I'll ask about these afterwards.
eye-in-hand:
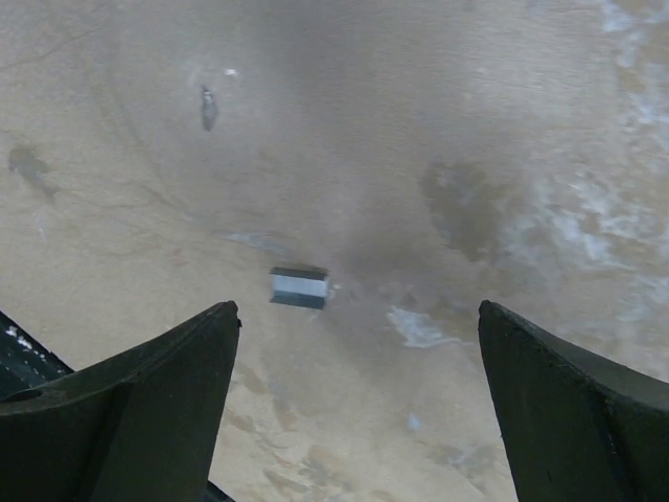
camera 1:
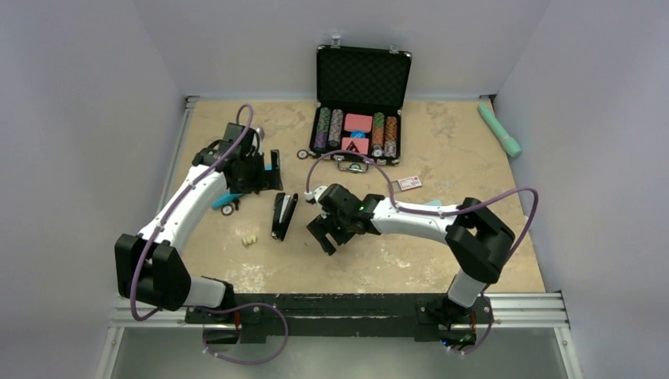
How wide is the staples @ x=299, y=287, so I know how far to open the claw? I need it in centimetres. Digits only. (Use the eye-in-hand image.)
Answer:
1.6
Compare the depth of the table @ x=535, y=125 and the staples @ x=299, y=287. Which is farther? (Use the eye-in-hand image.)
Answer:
staples
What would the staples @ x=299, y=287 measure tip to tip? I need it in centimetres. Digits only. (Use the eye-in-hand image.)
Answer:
2.2
